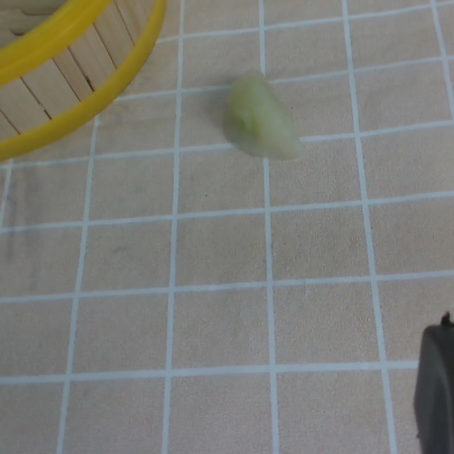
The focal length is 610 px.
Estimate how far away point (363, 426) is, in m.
0.256
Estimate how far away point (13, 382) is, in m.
0.291
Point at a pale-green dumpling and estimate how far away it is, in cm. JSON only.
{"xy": [259, 124], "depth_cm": 31.5}
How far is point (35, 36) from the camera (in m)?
0.294
